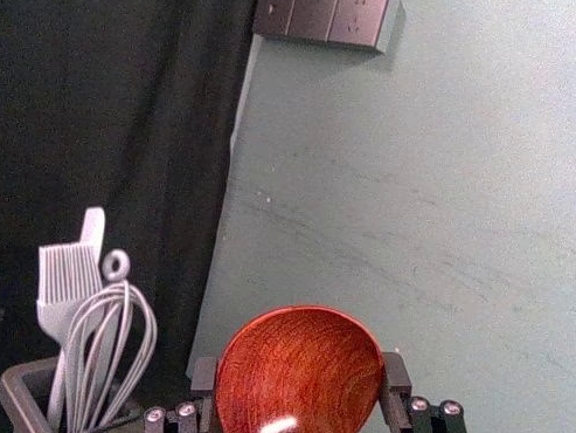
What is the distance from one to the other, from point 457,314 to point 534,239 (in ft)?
0.49

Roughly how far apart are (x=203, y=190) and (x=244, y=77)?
233 mm

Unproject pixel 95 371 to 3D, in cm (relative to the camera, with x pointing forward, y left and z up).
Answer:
(26.3, 11.2, -9.0)

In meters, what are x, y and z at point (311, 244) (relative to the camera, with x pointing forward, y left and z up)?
(0.820, -0.041, -0.048)

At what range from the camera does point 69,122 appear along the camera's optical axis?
75.3cm

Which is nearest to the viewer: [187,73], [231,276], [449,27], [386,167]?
[449,27]

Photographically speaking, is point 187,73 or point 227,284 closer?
point 187,73

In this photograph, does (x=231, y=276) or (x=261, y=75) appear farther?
(x=231, y=276)

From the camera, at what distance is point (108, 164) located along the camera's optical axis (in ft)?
2.69

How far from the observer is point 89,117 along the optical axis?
77.0cm

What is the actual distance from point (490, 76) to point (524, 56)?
0.150ft

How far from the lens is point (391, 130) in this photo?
0.72m

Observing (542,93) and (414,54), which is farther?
(414,54)

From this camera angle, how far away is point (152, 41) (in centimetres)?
78.2

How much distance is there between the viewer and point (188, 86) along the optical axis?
84.1cm

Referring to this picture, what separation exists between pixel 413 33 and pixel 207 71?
372mm

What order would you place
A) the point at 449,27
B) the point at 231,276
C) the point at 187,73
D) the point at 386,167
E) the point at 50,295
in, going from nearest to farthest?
the point at 50,295, the point at 449,27, the point at 386,167, the point at 187,73, the point at 231,276

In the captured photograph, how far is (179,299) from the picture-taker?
946 mm

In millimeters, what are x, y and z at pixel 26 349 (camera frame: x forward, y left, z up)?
(564, 329, -167)

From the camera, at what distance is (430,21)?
0.67 m

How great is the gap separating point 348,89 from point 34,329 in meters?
0.59

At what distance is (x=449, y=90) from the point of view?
662mm
